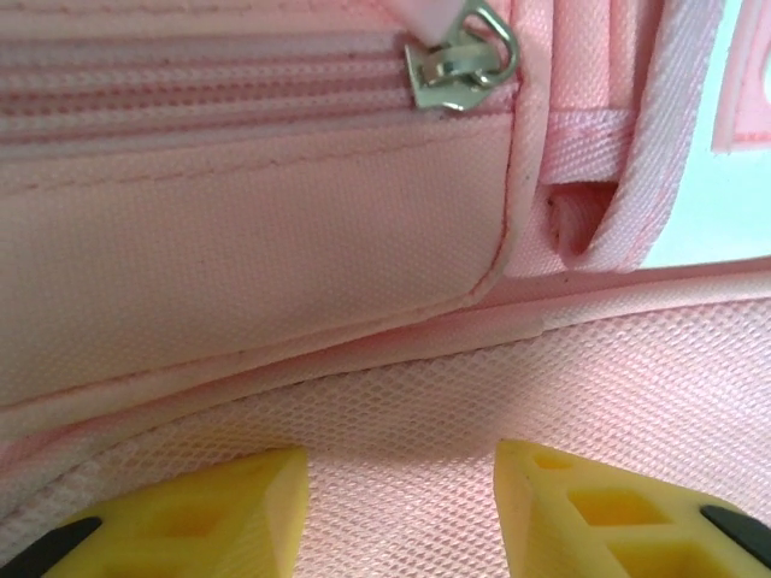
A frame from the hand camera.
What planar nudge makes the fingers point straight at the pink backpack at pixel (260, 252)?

Left: 2.2 cm; up: 4.5 cm.

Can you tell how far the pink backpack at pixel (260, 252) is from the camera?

7.4 cm.

